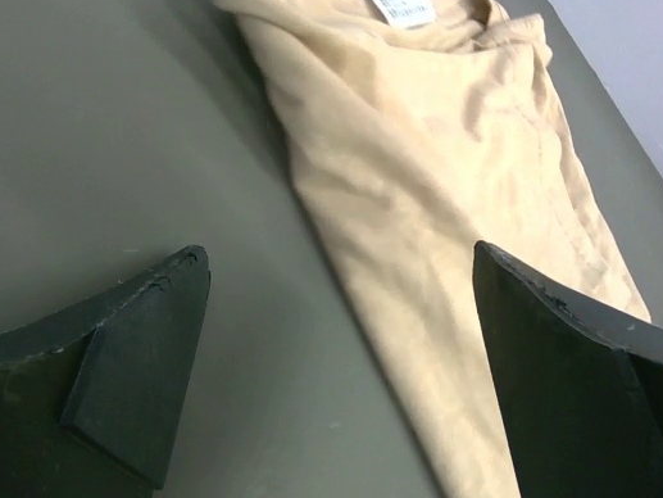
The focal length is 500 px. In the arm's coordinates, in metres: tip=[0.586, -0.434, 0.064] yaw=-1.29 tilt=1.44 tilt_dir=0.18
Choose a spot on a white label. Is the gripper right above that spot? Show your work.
White label: pixel (400, 0)
Going straight down, the gripper lands at: (287, 281)
Error right in the picture ~ 0.051 m
Error up in the picture ~ 0.165 m
Picture right, in the arm's axes = (cos(yaw), sin(yaw)) = (cos(-1.29), sin(-1.29)) = (0.277, -0.961)
Picture up, in the arm's axes = (-sin(yaw), cos(yaw)) = (0.961, 0.277)
Move = error right * picture right + error up * picture up = 0.051 * (0.277, -0.961) + 0.165 * (0.961, 0.277) = (0.173, -0.003) m
Goal = tip + move = (0.586, -0.434) + (0.173, -0.003) = (0.759, -0.437) m
Length of the move = sqrt(0.173**2 + (-0.003)**2) = 0.173 m
Lined up (within 0.02 m)? 0.173 >= 0.02, so no
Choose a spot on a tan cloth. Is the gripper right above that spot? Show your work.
Tan cloth: pixel (428, 137)
Going straight down, the gripper lands at: (287, 281)
Error right in the picture ~ 0.060 m
Error up in the picture ~ 0.077 m
Picture right, in the arm's axes = (cos(yaw), sin(yaw)) = (cos(-1.29), sin(-1.29)) = (0.277, -0.961)
Picture up, in the arm's axes = (-sin(yaw), cos(yaw)) = (0.961, 0.277)
Move = error right * picture right + error up * picture up = 0.060 * (0.277, -0.961) + 0.077 * (0.961, 0.277) = (0.091, -0.036) m
Goal = tip + move = (0.586, -0.434) + (0.091, -0.036) = (0.677, -0.470) m
Length of the move = sqrt(0.091**2 + (-0.036)**2) = 0.098 m
Lined up (within 0.02 m)? 0.098 >= 0.02, so no
